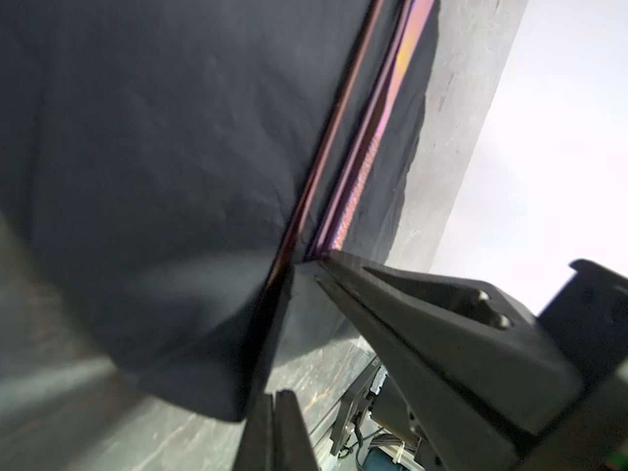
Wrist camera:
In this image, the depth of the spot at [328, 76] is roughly 10 cm.
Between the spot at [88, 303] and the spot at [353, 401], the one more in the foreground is the spot at [88, 303].
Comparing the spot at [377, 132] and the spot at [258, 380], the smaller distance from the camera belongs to the spot at [258, 380].
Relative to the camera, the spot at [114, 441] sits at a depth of 8 cm.
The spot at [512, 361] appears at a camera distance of 11 cm.
